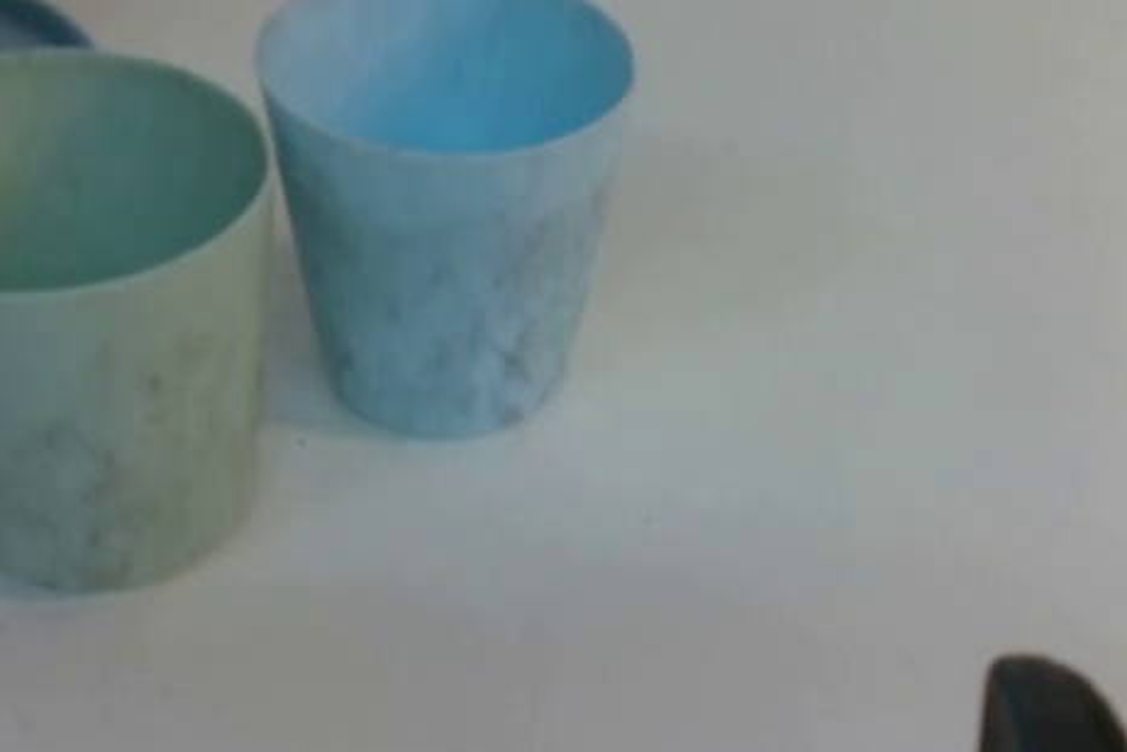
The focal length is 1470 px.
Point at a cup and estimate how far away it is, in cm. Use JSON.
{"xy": [47, 321], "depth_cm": 25.0}
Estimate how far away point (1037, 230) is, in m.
0.443
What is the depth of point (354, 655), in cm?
30.5
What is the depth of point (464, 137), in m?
0.365
